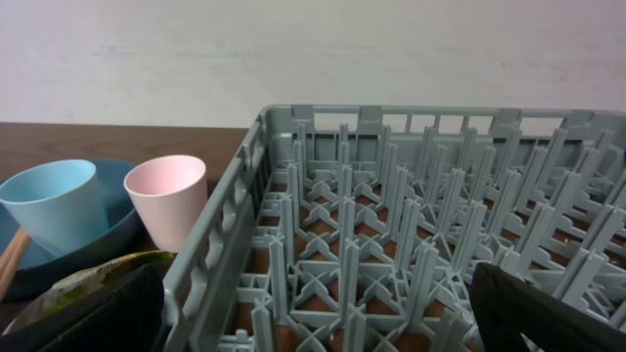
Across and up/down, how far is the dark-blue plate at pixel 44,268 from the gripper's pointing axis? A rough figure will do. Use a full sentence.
It's 22 cm left and 11 cm down in the gripper's frame.

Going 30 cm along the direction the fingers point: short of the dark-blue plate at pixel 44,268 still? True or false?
false

